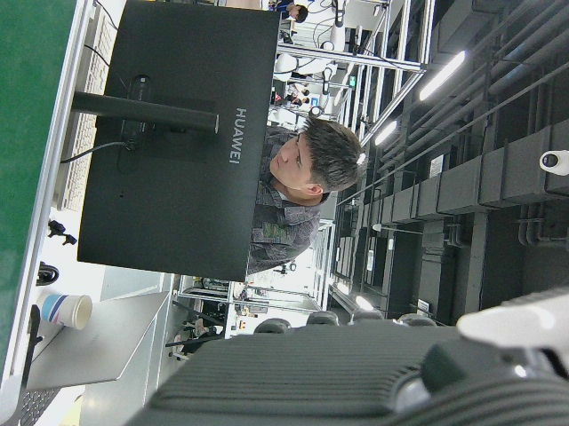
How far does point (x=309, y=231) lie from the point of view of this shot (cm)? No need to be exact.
123 cm
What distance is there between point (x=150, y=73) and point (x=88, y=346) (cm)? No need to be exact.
59 cm
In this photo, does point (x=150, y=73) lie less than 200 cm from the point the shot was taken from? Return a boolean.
true
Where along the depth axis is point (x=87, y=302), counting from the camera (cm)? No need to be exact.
89 cm
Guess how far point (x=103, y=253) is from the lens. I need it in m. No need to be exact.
0.79 m
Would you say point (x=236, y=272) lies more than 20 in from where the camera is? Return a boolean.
true
